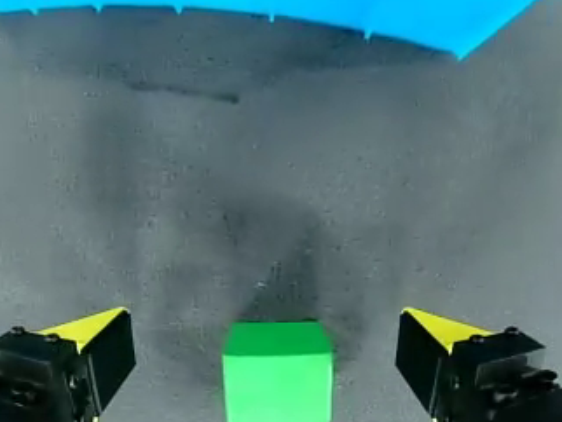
Depth comparison between the green cube near (276, 382) and pixel (369, 274): which is farther?

pixel (369, 274)

Find the distance between pixel (262, 60) and the camera. Use mm. Just the number.

113

Find the distance between pixel (444, 192) and the camera. Use mm. Just the number.

114

